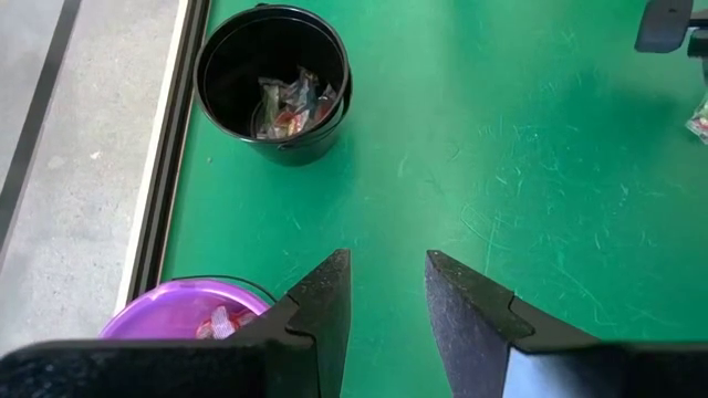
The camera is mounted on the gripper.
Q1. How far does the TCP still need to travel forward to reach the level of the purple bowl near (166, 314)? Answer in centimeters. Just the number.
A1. 14.9

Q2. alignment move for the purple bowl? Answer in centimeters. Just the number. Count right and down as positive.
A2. (-16.9, +13.3)

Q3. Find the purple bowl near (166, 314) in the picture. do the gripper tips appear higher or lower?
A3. higher

